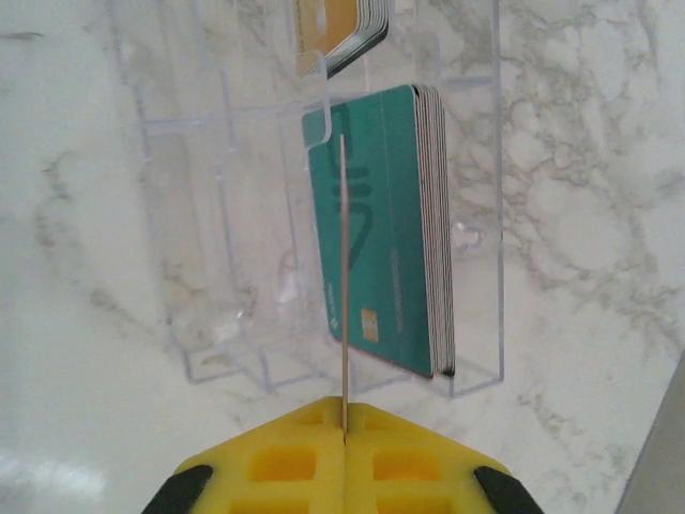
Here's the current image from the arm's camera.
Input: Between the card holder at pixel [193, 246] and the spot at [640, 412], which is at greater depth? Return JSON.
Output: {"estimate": "spot at [640, 412]"}
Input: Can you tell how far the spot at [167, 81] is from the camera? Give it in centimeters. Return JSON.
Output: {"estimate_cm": 17.3}
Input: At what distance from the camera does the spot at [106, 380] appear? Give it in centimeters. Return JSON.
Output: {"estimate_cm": 17.9}
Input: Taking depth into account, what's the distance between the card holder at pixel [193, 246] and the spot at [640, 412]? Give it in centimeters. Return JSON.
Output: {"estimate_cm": 42.8}
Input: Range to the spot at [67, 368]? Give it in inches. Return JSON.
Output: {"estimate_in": 6.8}
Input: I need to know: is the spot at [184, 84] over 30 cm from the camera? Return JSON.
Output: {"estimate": false}
